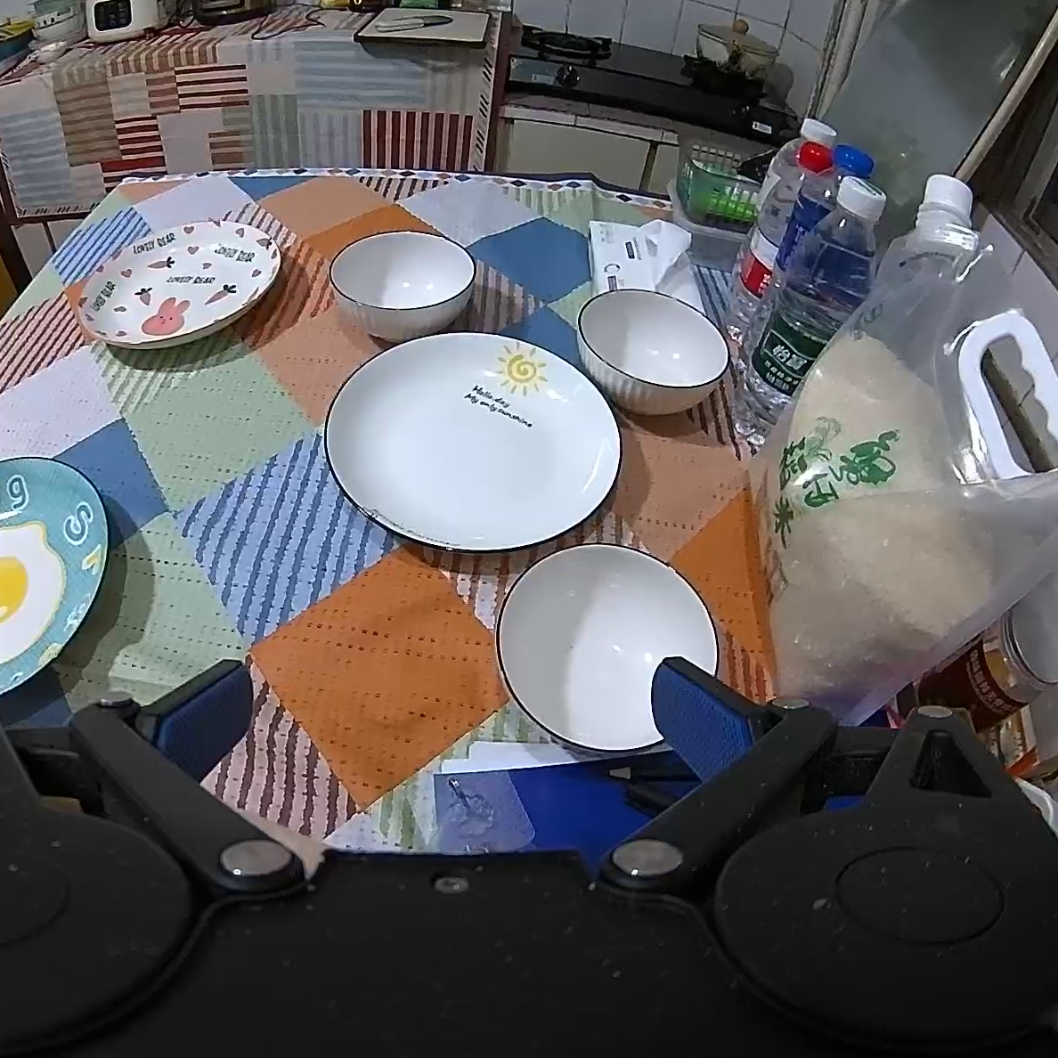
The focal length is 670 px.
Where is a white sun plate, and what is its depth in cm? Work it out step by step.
Pixel: (471, 440)
Edges: (324, 442), (621, 442)
Apparent size = 621 - 324 = 297 px
Actual size ~ 20.4 cm
Distance = focal length * actual size / apparent size = 670 * 20.4 / 297 = 46.0 cm
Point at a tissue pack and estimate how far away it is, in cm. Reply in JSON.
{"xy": [638, 258], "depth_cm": 54.0}
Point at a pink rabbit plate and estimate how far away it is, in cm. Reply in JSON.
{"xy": [180, 282], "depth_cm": 58.7}
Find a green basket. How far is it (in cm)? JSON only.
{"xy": [724, 197], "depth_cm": 57.3}
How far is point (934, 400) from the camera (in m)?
0.28
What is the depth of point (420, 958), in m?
0.05
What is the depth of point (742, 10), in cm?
126.0
